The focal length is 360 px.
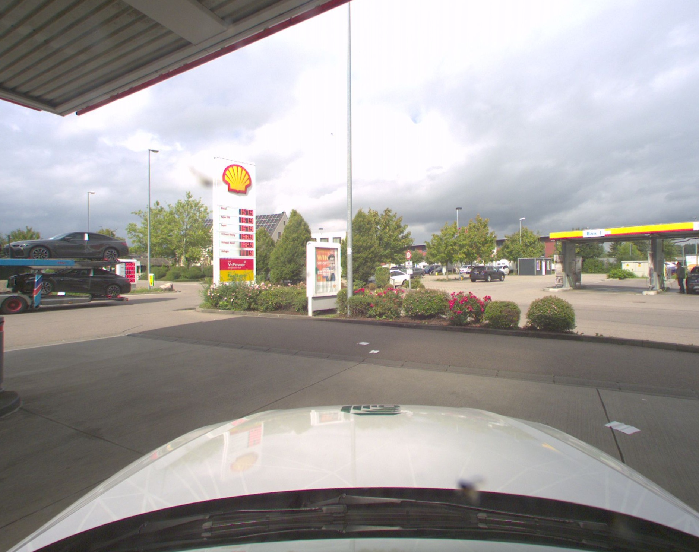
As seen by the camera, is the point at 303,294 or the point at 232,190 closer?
the point at 303,294

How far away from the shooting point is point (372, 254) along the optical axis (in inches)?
1050

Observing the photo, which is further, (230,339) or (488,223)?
(488,223)

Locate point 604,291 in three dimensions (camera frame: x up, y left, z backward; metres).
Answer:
(-0.96, -15.68, -21.49)

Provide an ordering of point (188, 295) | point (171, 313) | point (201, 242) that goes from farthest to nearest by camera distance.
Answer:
point (201, 242)
point (188, 295)
point (171, 313)

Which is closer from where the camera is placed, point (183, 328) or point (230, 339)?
point (230, 339)

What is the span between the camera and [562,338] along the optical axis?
765cm

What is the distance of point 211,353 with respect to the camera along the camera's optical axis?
7.40 m

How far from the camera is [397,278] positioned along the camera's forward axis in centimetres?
2973

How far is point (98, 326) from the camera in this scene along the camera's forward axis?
11905mm

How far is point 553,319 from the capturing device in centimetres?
800

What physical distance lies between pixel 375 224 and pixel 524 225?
33.5 metres

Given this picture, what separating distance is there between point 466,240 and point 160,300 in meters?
31.9

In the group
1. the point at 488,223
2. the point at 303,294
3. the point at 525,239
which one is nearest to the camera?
the point at 303,294

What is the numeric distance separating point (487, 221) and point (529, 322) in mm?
35788

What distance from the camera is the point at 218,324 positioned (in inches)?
456

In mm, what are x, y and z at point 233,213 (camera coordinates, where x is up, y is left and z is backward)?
(3018, 5596, -17836)

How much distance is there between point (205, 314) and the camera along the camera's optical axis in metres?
14.8

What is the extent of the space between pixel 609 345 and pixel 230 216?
52.1ft

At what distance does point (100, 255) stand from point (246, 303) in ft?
31.1

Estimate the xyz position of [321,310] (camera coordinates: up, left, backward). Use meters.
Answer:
(-1.35, 1.10, -14.66)

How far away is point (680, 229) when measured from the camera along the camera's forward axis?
17629 mm

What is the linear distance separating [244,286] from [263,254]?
2316 centimetres
